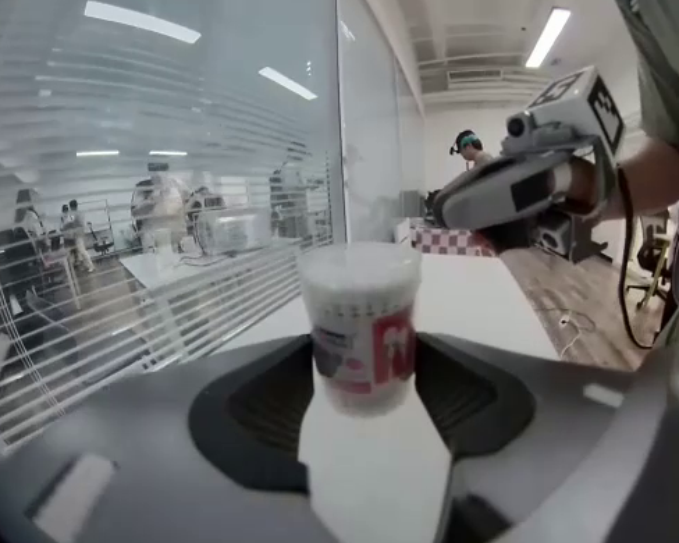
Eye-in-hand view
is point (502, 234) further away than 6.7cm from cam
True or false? True
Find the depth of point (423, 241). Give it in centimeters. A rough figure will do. 140cm
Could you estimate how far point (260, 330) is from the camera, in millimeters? 435mm
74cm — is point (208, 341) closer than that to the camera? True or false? True
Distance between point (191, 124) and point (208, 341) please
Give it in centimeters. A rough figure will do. 41cm
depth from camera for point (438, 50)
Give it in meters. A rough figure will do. 1.75m
